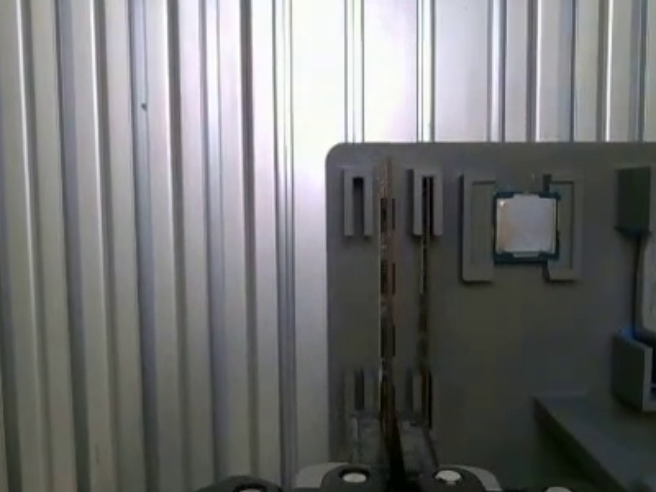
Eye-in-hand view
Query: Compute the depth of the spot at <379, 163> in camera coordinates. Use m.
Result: 0.349 m.
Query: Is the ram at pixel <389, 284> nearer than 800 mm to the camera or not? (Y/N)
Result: Y.
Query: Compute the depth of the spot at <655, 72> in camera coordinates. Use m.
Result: 0.355 m.
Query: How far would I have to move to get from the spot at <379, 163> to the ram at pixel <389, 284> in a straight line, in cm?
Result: 6.6 cm.
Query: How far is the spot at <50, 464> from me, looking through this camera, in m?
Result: 0.372 m.
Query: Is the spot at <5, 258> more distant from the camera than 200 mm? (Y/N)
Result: Y.
